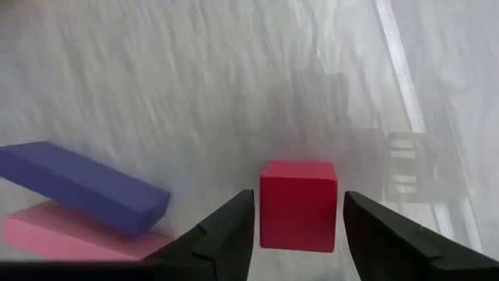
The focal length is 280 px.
<question>Answer right or left: which side of the pink bar at pixel (60, 236) is the gripper on in the image?</question>
<answer>Right</answer>
<question>Keeping the small red block at pixel (298, 216) where it is, which way must the pink bar at pixel (60, 236) be moved to reach it, right or left?</question>
<answer>Right</answer>
<question>To bring the purple bar at pixel (82, 184) to the small red block at pixel (298, 216), should the robot move it toward the left or the right side of the image?</question>
<answer>Right</answer>
<question>Toward the pink bar at pixel (60, 236), does the purple bar at pixel (82, 184) need to move up or down in the image?</question>
<answer>Down</answer>
